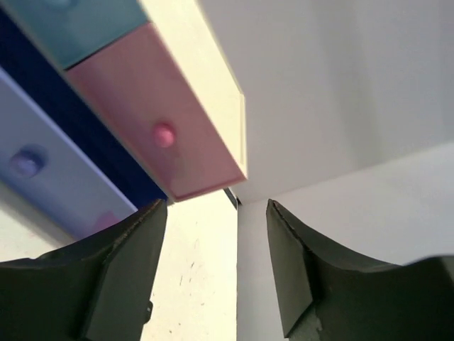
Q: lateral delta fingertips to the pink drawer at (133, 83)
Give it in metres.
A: The TCP must translate sideways to align with the pink drawer at (133, 83), by 0.064 metres to the left.
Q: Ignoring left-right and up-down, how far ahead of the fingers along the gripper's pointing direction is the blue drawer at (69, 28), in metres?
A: The axial distance from the jaws to the blue drawer at (69, 28) is 0.106 metres.
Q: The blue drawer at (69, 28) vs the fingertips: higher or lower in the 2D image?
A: In the 2D image, the blue drawer at (69, 28) appears higher than the fingertips.
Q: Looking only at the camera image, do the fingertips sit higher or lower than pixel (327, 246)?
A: In the camera image, the fingertips appear higher than pixel (327, 246).
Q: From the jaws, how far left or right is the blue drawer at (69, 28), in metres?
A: The left/right displacement of the blue drawer at (69, 28) relative to the tool tip is 0.098 metres to the left.
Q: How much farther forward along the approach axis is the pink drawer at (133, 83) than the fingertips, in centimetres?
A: Only counting the approach direction, the pink drawer at (133, 83) is forward of the fingertip plane by 9.9 centimetres.
